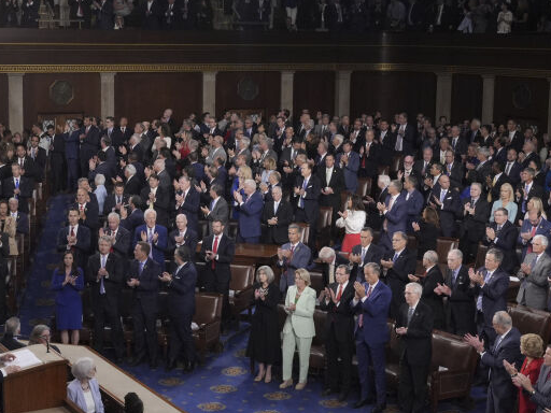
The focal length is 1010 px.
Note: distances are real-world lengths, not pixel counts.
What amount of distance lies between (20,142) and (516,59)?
11394 millimetres

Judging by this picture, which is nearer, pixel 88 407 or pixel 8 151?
pixel 88 407

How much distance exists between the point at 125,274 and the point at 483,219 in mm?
5433

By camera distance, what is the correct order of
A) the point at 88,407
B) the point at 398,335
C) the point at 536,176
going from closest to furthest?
the point at 88,407
the point at 398,335
the point at 536,176

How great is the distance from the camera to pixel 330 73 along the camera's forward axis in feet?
89.1

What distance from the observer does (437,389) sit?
441 inches

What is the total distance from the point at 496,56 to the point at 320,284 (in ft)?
41.2

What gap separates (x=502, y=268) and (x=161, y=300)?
4.44 meters

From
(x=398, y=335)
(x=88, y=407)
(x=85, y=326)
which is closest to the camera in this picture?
(x=88, y=407)

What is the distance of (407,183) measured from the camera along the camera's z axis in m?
14.8

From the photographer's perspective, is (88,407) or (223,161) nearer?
(88,407)

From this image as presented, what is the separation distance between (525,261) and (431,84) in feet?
47.9

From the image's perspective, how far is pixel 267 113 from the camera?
26.6 m

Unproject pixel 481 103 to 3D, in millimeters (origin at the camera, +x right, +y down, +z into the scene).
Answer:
(4988, -2491, 24825)

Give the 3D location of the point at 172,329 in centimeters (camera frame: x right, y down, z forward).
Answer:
(-130, 155, 1271)

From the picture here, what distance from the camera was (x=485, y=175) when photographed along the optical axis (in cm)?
1720

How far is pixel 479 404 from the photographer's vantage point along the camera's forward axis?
11.7 m

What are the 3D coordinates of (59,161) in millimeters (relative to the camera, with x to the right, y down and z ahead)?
(-4564, -945, 21254)

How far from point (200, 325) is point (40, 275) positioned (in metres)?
4.37

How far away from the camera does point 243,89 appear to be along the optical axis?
26328 mm

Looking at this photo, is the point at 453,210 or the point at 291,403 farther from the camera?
the point at 453,210

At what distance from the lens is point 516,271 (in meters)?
14.1

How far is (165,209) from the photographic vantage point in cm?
1603
